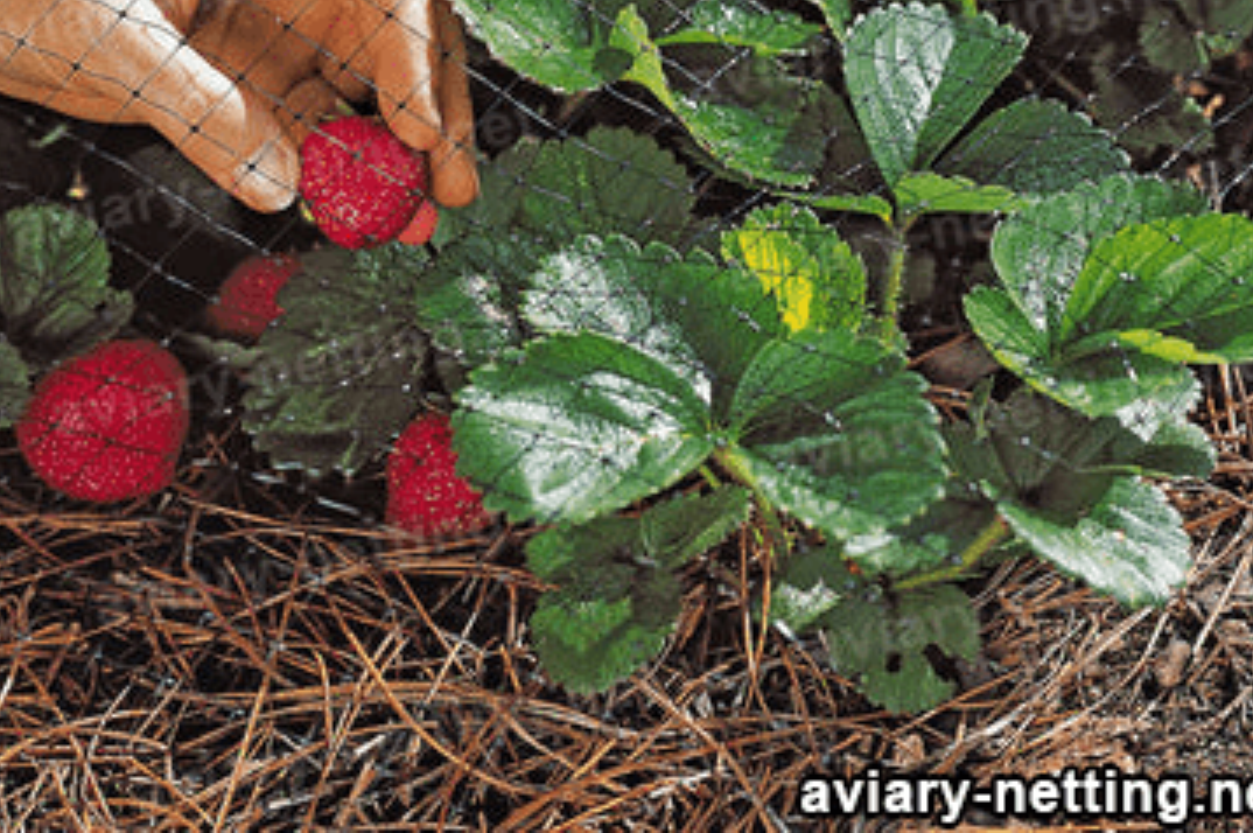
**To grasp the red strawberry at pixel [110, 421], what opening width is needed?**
The true width of the red strawberry at pixel [110, 421] is 3.8 cm.

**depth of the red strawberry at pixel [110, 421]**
The picture puts the red strawberry at pixel [110, 421] at a depth of 68.0 cm.

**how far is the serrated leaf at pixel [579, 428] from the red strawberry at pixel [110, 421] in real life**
The Euclidean distance from the red strawberry at pixel [110, 421] to the serrated leaf at pixel [579, 428] measures 13.3 cm.

